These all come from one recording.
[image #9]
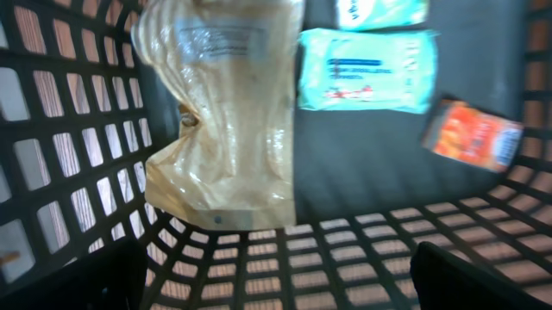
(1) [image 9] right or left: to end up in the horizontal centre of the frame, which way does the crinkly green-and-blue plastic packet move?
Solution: left
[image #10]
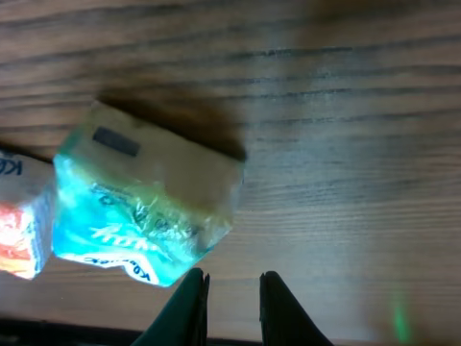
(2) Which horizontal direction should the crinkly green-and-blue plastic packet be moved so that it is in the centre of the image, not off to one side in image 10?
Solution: right
